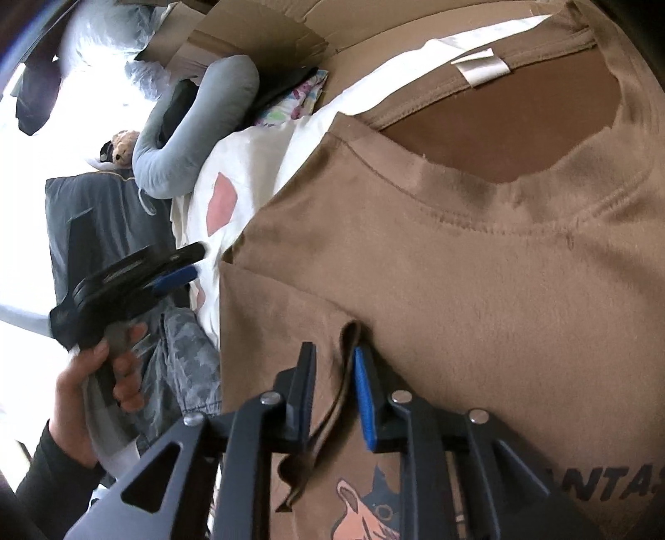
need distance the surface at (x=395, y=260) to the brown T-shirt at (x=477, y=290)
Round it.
4 centimeters
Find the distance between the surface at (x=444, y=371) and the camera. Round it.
9 centimeters
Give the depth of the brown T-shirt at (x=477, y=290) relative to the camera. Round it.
8 centimeters
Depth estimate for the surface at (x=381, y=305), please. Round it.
12 centimeters
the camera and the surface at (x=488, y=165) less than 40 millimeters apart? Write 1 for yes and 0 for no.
0
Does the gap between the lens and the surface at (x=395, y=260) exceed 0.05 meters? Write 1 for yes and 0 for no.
1
